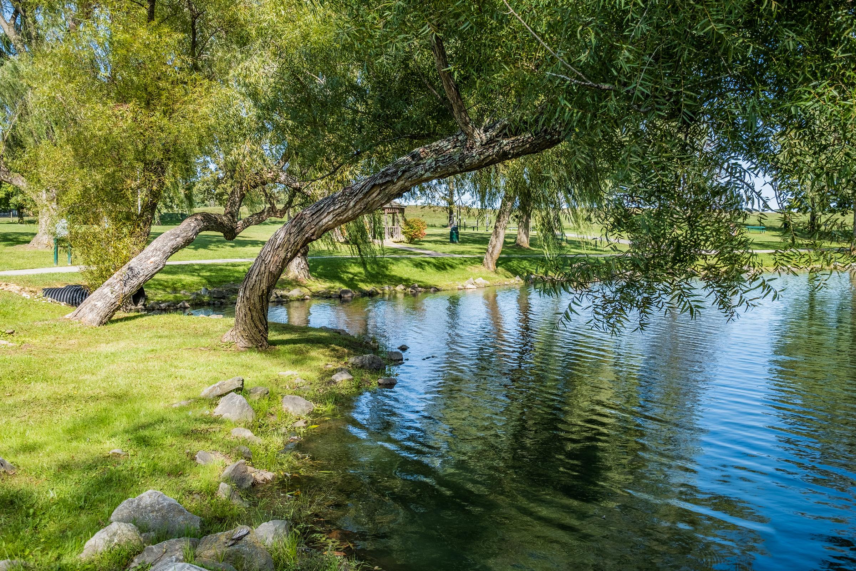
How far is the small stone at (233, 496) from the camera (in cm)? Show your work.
Opposite edges: (218, 488), (249, 504)
Real size ≈ 38.4 cm
Apparent size = √((249 - 218)² + (504 - 488)²) = 35 px
Focal length ≈ 600 px
Distance = focal length · real size / apparent size = 600 · 38.4 / 35 = 658.3 cm
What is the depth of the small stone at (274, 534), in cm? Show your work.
Opposite edges: (256, 538), (289, 524)
Real size ≈ 33.1 cm
Apparent size = √((289 - 256)² + (538 - 524)²) = 36 px
Distance = focal length · real size / apparent size = 600 · 33.1 / 36 = 551.7 cm
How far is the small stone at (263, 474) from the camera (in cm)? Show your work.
Opposite edges: (247, 468), (276, 476)
Real size ≈ 36.0 cm
Apparent size = √((276 - 247)² + (476 - 468)²) = 30 px
Distance = focal length · real size / apparent size = 600 · 36.0 / 30 = 720.0 cm
